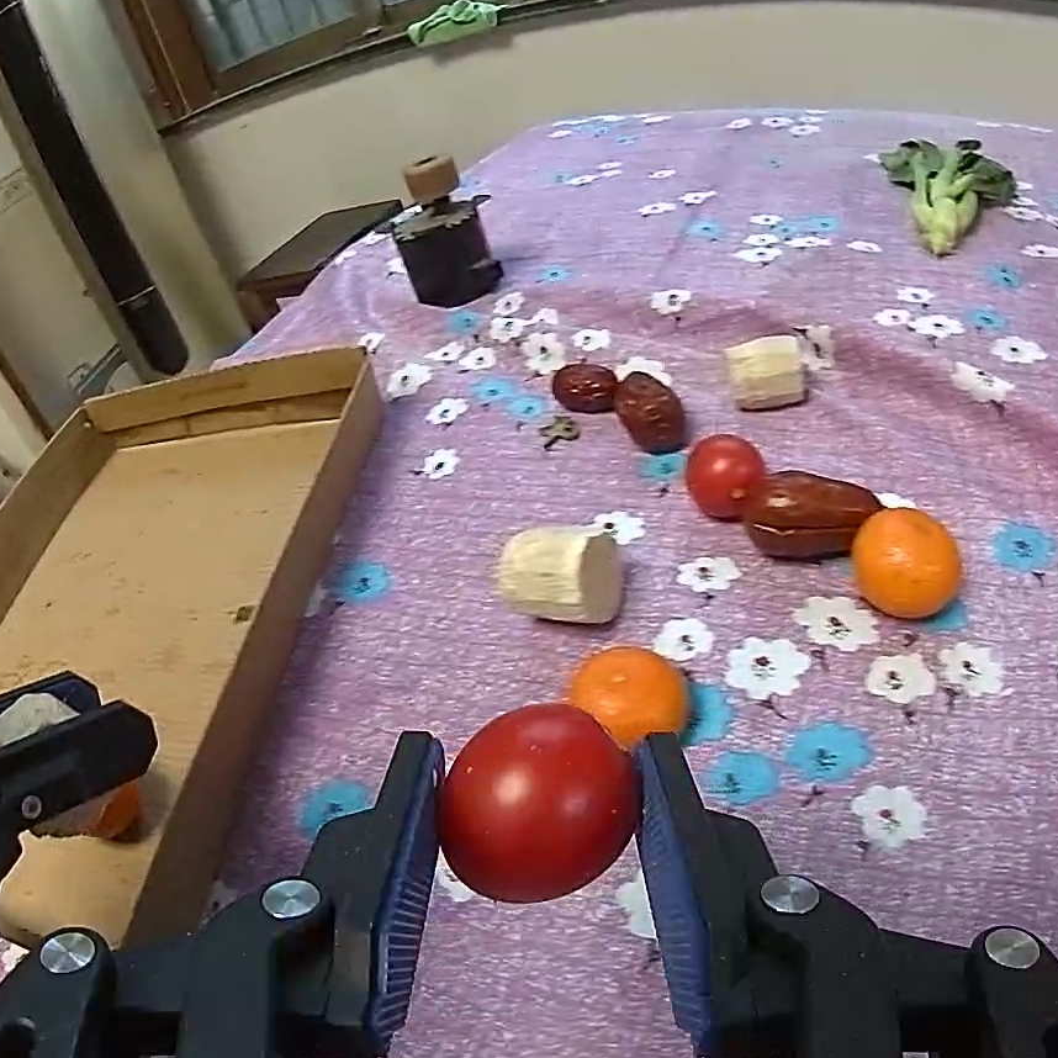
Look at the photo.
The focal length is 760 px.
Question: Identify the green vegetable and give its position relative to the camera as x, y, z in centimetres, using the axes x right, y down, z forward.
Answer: (26.4, -23.9, 38.9)

